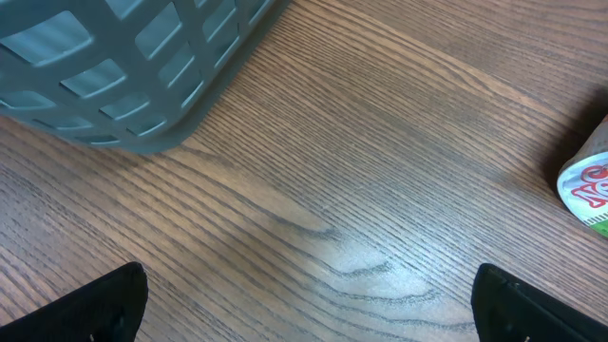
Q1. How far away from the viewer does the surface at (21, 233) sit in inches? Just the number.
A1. 7.6

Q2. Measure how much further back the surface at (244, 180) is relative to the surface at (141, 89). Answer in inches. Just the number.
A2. 2.8

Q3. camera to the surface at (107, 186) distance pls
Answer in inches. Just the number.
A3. 7.9

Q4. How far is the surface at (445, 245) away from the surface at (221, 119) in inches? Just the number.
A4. 6.7

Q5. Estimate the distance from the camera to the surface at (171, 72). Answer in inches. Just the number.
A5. 5.8

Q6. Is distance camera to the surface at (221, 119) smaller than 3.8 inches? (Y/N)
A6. N

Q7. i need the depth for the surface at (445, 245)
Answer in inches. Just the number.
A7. 7.5

